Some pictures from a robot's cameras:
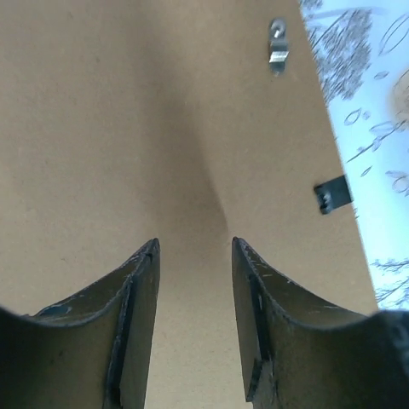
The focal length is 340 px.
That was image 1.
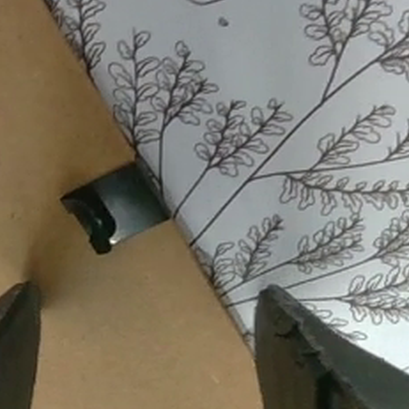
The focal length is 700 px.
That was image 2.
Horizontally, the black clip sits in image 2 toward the left.
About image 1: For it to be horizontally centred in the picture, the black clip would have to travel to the left.
